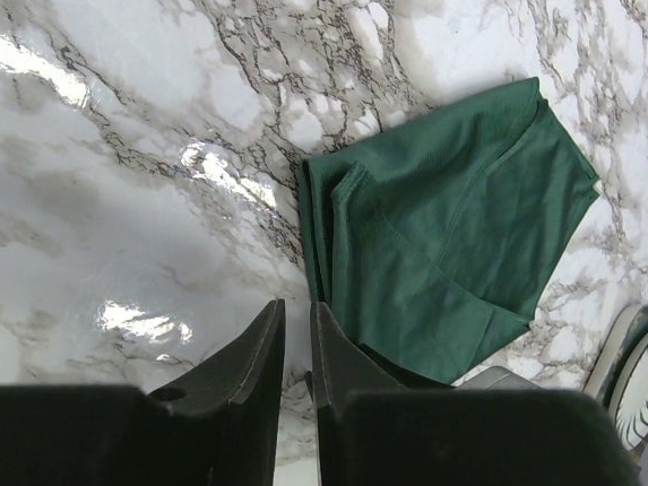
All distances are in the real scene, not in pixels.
(1) Measure how far the spot at pixel <371, 271> and the spot at pixel <9, 5> are from each other.
Solution: Approx. 8.9 inches
(2) How much is the distance from the spot at pixel <282, 233> to the spot at pixel <57, 46>?
Solution: Approx. 5.5 inches
(3) Where along the depth axis is the spot at pixel <57, 46>, counting from the camera?
Solution: Approx. 7.0 inches
(4) How far from the spot at pixel <180, 20> is the spot at pixel <632, 415>?
Solution: Approx. 31.3 inches
(5) Say the depth of the spot at pixel <282, 233>.
Solution: Approx. 10.3 inches
